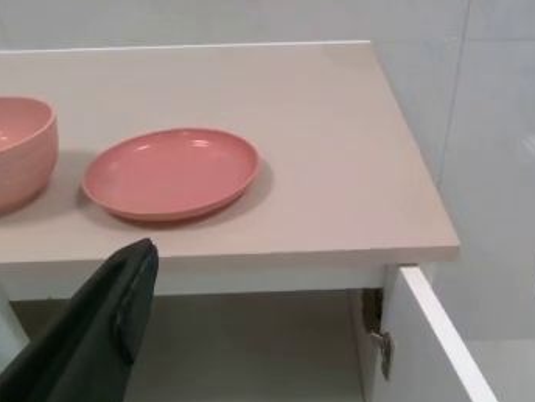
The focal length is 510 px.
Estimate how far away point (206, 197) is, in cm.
49.3
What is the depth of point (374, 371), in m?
0.610
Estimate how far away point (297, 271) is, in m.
0.460
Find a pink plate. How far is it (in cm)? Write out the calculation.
Location: (170, 175)
Opposite edges: (83, 186), (258, 164)
Size in the image = sqrt((258 - 83)^2 + (186 - 164)^2) = 176 px
True size: about 17.0 cm
Distance = focal length * true size / size in the image = 510 * 17.0 / 176 = 49.3 cm
